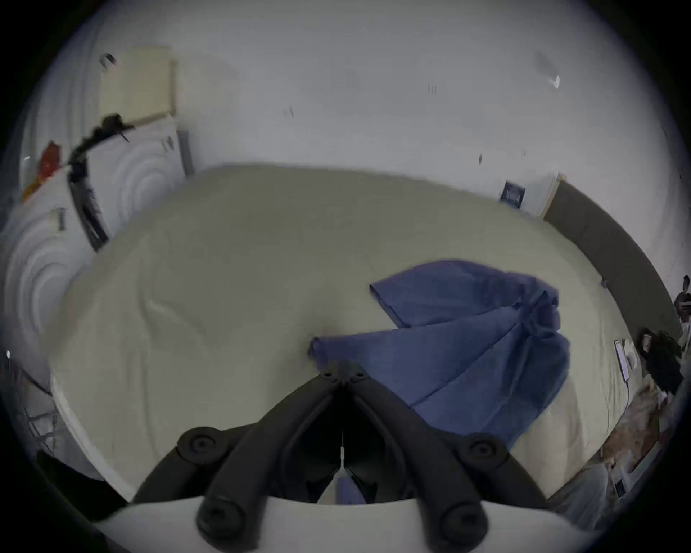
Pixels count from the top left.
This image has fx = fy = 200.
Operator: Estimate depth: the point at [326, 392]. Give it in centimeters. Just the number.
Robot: 7.9
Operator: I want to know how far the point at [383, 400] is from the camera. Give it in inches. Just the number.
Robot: 2.8
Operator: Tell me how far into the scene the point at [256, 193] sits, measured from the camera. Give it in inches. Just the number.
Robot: 22.0
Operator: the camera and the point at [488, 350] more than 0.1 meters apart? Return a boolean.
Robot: True
